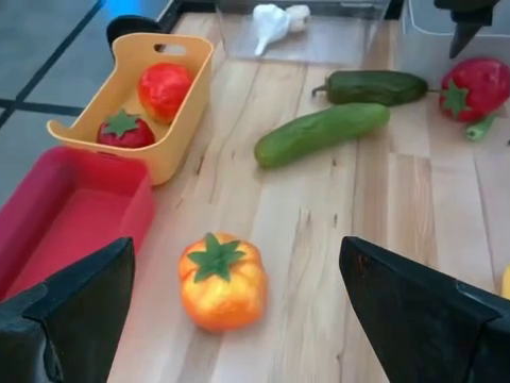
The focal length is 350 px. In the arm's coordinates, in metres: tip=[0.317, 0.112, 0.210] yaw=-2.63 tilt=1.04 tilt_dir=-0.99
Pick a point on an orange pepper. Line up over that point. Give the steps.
Orange pepper: pixel (223, 281)
Going straight down, the gripper lands: below the picture
Error right in the picture ~ -0.013 m
Error up in the picture ~ 0.060 m
Picture right, in the arm's axes = (cos(yaw), sin(yaw)) = (cos(-2.63), sin(-2.63)) = (-0.872, -0.490)
Picture up, in the arm's axes = (-sin(yaw), cos(yaw)) = (0.490, -0.872)
Move = error right * picture right + error up * picture up = -0.013 * (-0.872, -0.490) + 0.060 * (0.490, -0.872) = (0.041, -0.046) m
Goal = tip + move = (0.317, 0.112) + (0.041, -0.046) = (0.358, 0.066) m
Length of the move = sqrt(0.041**2 + (-0.046)**2) = 0.062 m
Already lined up (within 0.02 m)? 0.062 >= 0.02, so no
